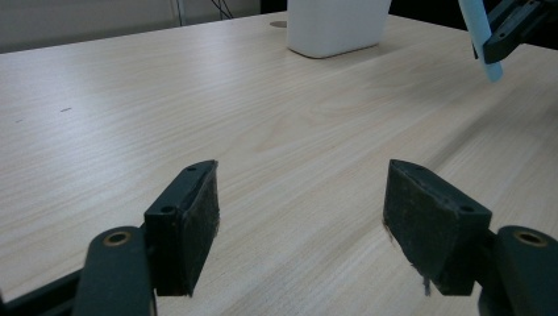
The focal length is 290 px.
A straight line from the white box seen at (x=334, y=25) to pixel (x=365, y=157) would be 23.0cm long.
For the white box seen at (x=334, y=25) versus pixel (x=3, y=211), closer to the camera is pixel (x=3, y=211).
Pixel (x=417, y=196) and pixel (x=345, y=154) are 14.7cm apart.
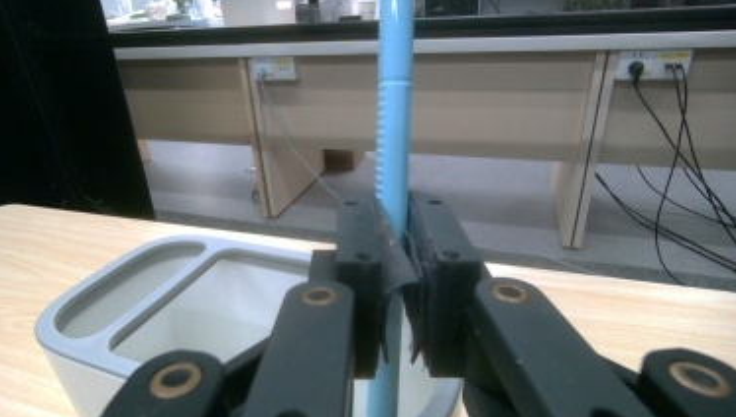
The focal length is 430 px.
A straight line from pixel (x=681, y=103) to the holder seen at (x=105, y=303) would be 145.6cm long.
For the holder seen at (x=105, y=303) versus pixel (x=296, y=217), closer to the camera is the holder seen at (x=105, y=303).
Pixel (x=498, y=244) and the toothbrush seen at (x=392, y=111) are 160.2cm apart.
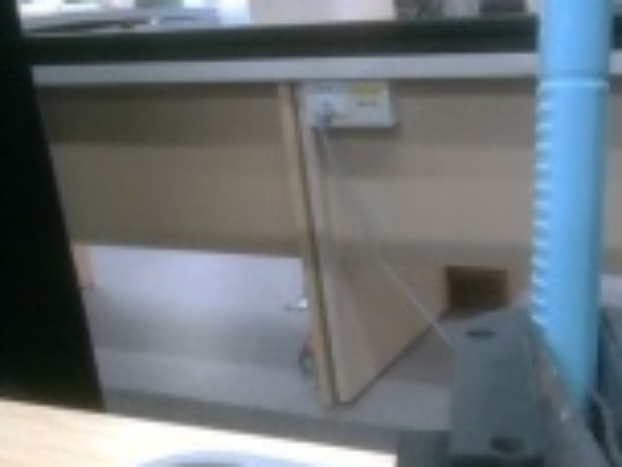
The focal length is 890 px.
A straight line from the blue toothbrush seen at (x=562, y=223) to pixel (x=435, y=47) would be 106.1cm long.
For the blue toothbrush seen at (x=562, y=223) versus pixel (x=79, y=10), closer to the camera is the blue toothbrush seen at (x=562, y=223).
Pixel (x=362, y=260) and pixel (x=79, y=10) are 82.9cm apart.
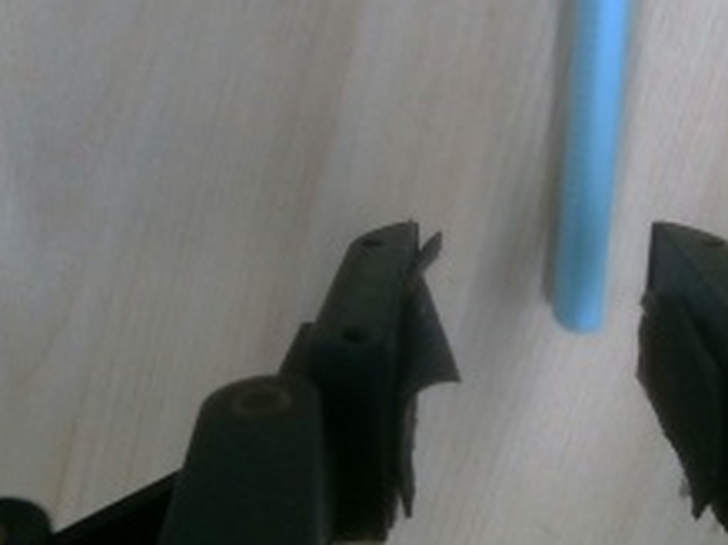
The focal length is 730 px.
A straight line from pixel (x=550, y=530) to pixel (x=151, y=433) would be 8.6cm long.
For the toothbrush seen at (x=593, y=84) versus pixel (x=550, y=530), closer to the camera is the toothbrush seen at (x=593, y=84).
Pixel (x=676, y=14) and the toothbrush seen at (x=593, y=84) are 2.1cm apart.
